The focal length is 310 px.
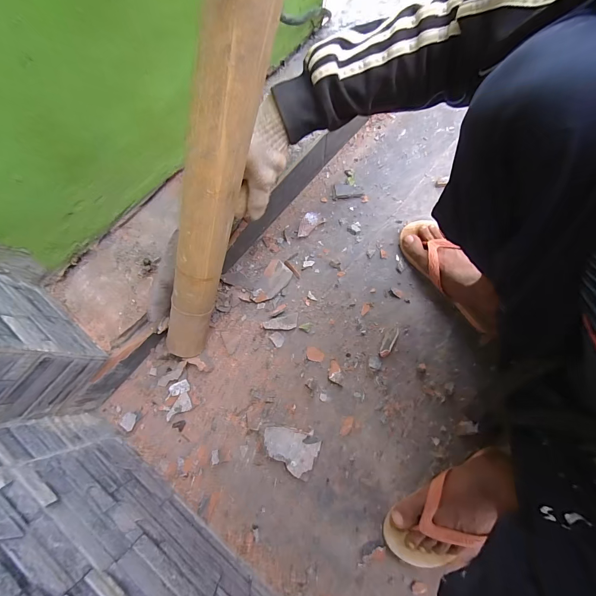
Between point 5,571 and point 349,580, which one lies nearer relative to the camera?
point 5,571

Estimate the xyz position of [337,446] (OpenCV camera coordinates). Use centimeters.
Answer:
(6.2, 23.3, 48.8)

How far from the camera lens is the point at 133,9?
0.31 meters

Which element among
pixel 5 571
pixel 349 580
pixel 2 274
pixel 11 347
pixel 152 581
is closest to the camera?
pixel 5 571

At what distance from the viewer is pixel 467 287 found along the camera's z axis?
1.647 feet

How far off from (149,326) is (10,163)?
9.82 inches

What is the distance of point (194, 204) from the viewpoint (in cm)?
32.1

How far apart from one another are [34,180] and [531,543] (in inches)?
22.78

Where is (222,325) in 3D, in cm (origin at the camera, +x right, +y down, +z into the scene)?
(-13.2, 4.8, 54.0)

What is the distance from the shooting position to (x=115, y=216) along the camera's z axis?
46.3 cm

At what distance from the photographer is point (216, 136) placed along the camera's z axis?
0.28 metres

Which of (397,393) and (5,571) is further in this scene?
(397,393)

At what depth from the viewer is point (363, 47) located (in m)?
0.34

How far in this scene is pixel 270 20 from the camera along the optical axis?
235 millimetres

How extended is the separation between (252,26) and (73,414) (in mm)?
510

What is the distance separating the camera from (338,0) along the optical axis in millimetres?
569

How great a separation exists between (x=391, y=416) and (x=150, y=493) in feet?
1.23

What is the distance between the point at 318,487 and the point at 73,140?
56.1 cm

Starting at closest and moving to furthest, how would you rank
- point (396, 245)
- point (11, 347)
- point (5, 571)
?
1. point (5, 571)
2. point (11, 347)
3. point (396, 245)

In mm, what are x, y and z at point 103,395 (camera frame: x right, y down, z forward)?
(-303, 153, 481)

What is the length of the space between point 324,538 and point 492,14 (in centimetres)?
63.7

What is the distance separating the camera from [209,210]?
326 millimetres
